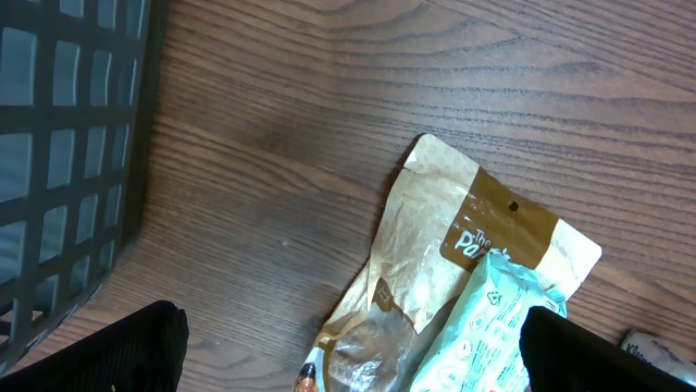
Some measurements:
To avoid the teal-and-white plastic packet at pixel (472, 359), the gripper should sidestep left.
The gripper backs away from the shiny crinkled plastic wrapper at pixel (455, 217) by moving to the left.
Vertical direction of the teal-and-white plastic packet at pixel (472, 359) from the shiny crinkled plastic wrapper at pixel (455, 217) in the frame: down
